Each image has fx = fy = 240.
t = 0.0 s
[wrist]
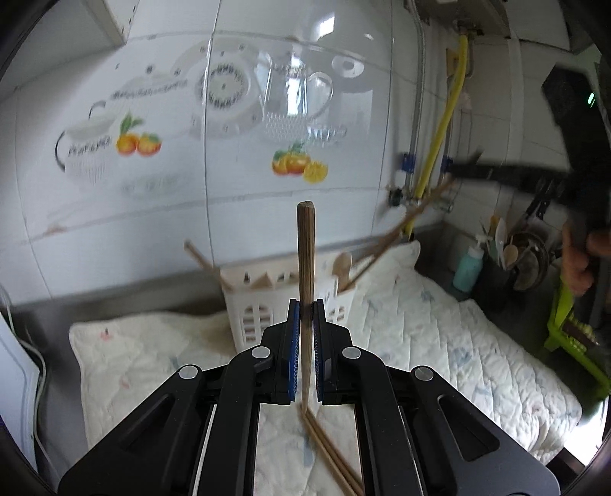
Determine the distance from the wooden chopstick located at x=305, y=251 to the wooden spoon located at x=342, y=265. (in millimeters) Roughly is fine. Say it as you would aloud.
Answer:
Two hundred seventy-one millimetres
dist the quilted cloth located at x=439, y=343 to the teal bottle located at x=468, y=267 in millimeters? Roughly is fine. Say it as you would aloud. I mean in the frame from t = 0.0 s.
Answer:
Two hundred fifty-five millimetres
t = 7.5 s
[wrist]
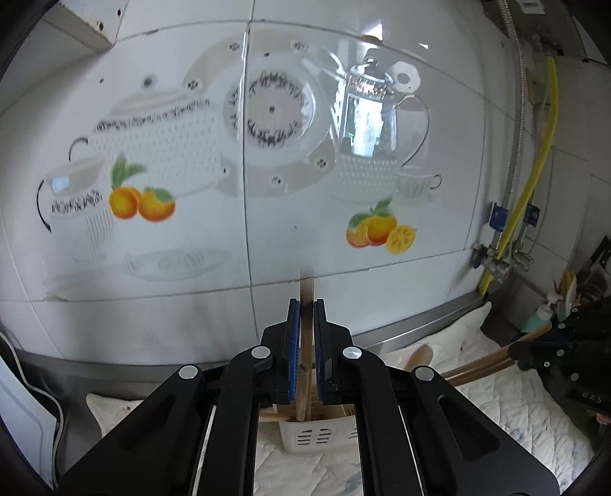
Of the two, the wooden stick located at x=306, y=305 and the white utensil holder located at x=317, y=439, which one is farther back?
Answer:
The white utensil holder
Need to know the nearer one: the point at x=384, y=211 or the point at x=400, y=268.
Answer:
The point at x=384, y=211
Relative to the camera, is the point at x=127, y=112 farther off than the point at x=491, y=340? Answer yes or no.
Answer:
No
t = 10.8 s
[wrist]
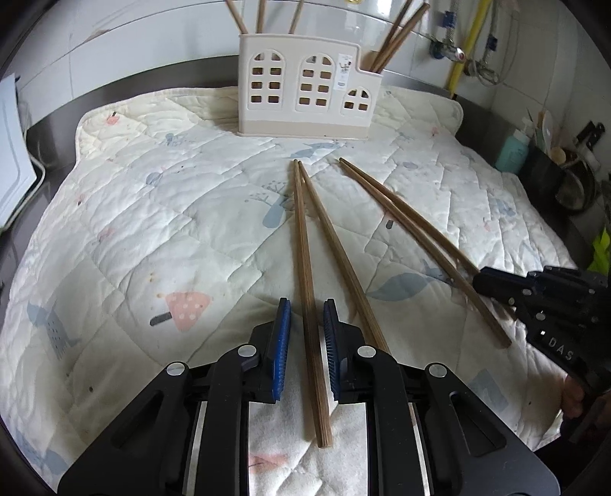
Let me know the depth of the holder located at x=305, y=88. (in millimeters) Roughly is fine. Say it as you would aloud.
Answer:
Two hundred forty-six millimetres
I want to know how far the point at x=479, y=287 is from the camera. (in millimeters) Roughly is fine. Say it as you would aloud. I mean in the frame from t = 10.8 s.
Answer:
One hundred forty-four millimetres
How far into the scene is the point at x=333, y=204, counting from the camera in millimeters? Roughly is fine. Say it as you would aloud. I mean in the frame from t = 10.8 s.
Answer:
One hundred ninety-four millimetres
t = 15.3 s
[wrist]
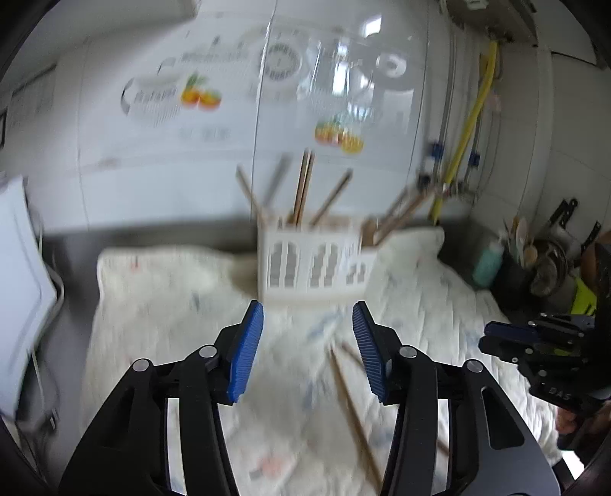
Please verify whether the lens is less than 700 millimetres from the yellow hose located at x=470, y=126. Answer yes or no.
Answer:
Yes
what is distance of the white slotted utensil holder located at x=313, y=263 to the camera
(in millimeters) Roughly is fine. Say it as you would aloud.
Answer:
Three hundred forty-four millimetres
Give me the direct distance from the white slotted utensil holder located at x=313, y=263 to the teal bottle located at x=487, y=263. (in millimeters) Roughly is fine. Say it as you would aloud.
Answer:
Four hundred eighty-six millimetres
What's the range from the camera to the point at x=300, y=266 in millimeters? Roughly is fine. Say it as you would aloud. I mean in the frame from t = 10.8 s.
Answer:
One hundred forty-five millimetres
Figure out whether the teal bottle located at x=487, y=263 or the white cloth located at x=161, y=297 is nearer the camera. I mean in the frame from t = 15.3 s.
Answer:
The white cloth
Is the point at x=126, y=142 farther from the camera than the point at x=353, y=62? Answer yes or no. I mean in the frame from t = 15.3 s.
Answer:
No
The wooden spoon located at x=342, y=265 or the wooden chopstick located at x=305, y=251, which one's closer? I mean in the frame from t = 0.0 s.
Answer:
The wooden chopstick
